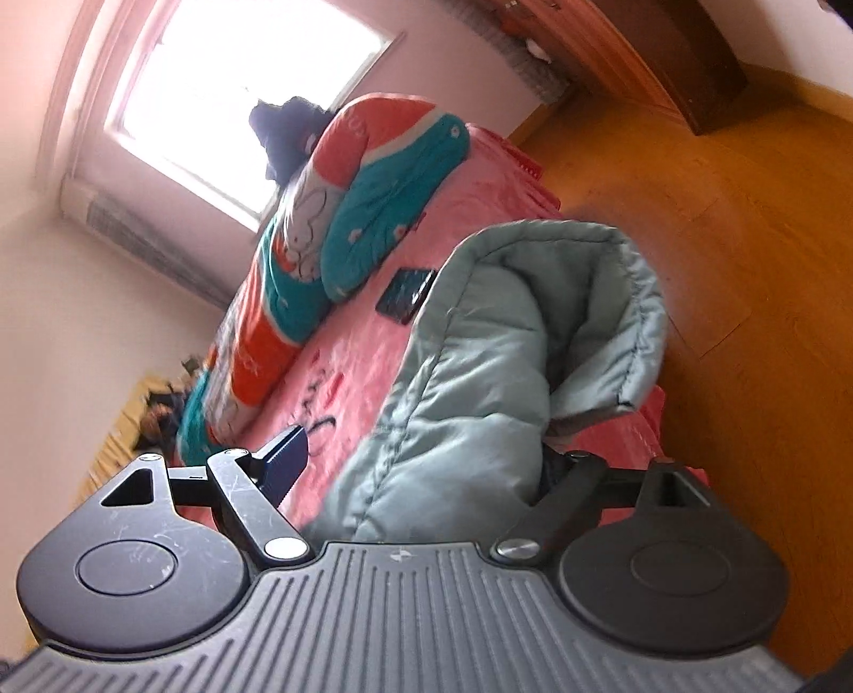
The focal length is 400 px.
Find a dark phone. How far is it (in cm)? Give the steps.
Location: (407, 288)
Edges: (391, 319), (419, 268)
Apparent size = sqrt((419 - 391)**2 + (319 - 268)**2) = 58 px
True size ~ 8.1 cm
Depth = focal length * true size / apparent size = 400 * 8.1 / 58 = 55.9 cm
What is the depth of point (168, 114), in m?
1.804
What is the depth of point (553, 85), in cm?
152.0
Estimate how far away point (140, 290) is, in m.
2.300
